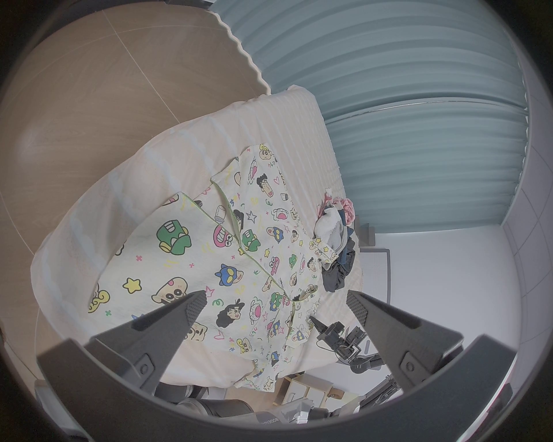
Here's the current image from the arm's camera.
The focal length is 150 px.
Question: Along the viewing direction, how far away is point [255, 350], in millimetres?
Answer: 268 mm

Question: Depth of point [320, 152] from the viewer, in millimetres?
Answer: 789 mm

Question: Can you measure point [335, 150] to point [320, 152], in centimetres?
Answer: 76 cm

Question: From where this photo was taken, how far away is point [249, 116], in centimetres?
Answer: 34 cm

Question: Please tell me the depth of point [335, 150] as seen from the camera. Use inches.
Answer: 54 in

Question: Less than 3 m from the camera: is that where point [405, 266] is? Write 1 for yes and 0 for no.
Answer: 1

